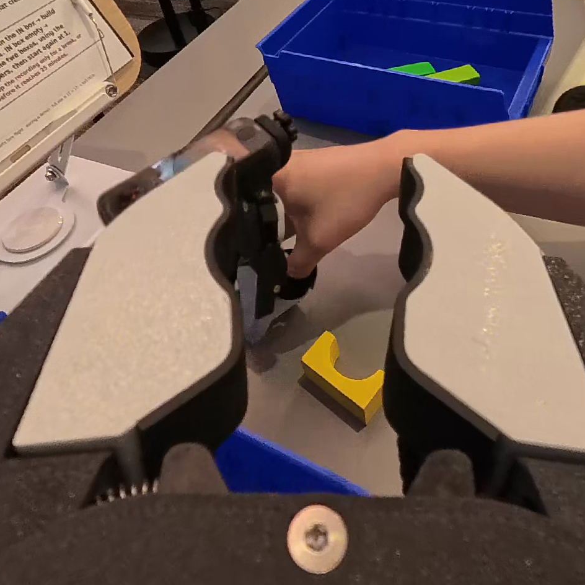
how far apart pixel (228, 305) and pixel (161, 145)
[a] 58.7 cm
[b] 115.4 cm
[a] 58.7 cm
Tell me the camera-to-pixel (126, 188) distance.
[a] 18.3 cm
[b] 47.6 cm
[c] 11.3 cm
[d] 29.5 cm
[d] 29.5 cm
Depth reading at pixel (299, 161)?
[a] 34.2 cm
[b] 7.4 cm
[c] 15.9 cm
[a] 34.2 cm
